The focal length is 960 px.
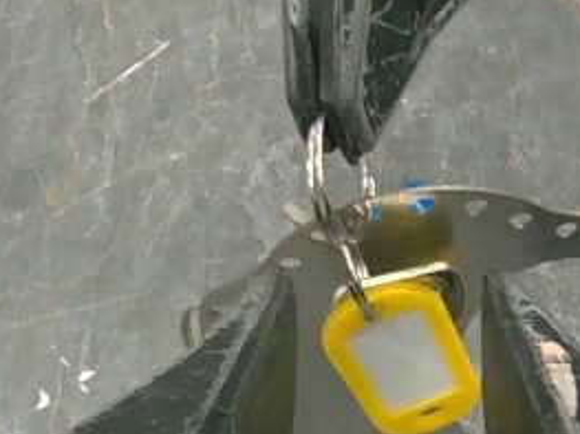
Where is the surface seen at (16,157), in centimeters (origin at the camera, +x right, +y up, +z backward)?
(-17.3, 3.9, -63.3)

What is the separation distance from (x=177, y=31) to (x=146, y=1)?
0.046 m

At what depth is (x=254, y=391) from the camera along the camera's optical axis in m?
0.106

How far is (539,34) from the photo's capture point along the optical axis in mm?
560

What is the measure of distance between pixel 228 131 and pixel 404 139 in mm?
113

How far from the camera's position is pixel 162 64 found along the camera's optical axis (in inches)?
25.26

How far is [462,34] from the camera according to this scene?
578mm

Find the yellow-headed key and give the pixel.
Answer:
[400,364]

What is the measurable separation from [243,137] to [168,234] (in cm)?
7.6

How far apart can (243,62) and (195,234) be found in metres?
0.131

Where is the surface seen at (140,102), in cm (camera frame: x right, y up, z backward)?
(-9.5, 7.5, -62.8)

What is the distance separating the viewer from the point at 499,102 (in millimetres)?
541

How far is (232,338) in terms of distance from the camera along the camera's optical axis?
0.118 metres

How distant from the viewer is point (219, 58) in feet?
2.064

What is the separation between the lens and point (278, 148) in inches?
22.45
